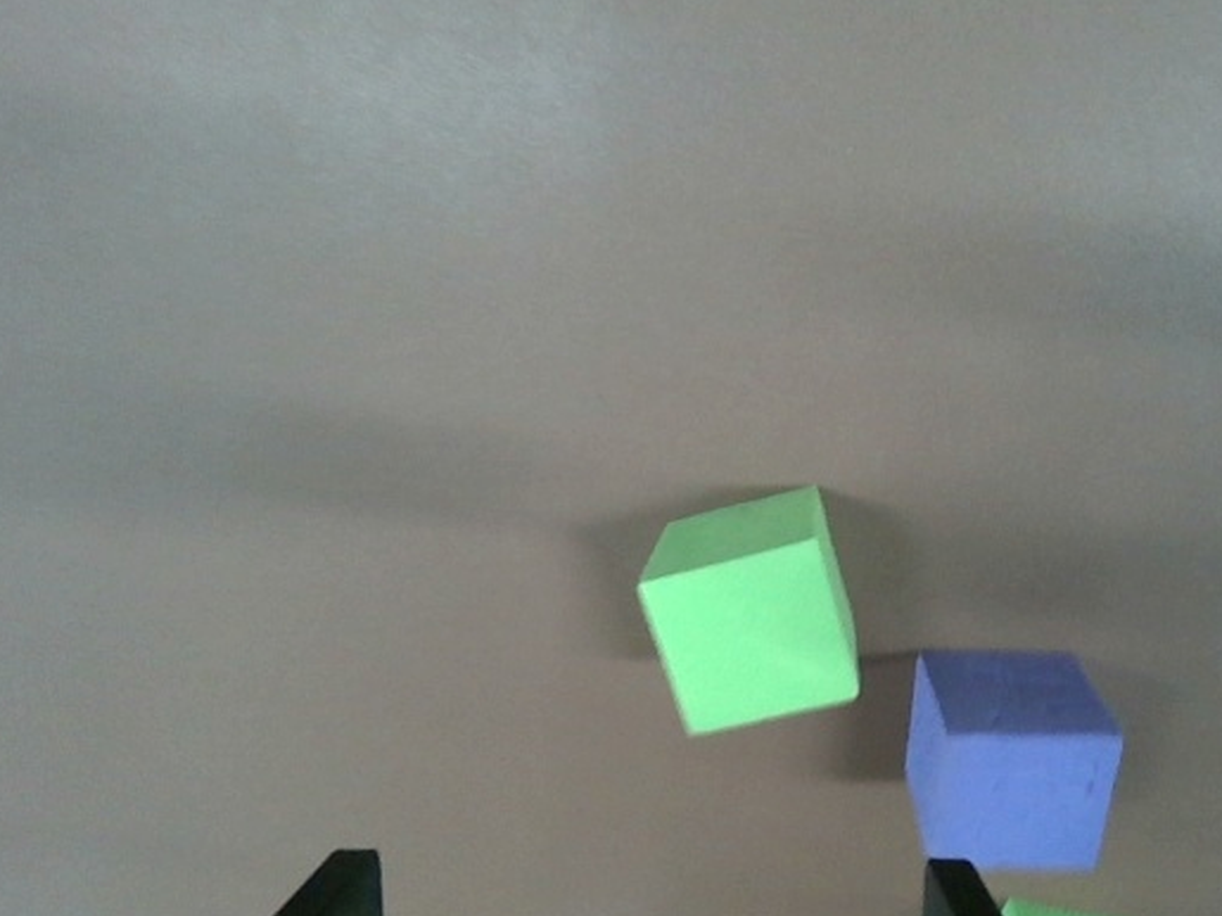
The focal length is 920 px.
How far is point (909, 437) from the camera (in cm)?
34.2
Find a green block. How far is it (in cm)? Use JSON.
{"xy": [743, 599], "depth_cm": 30.6}
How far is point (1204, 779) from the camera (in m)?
0.391
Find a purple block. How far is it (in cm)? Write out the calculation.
Position in the image: (1014, 753)
Edges: (1011, 866), (1016, 653)
Size in pixels = sqrt((1016 - 1011)^2 + (866 - 653)^2) = 213 px
Actual size: about 8.2 cm
Distance = focal length * actual size / size in pixels = 920 * 8.2 / 213 = 35.4 cm
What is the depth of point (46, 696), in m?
0.412
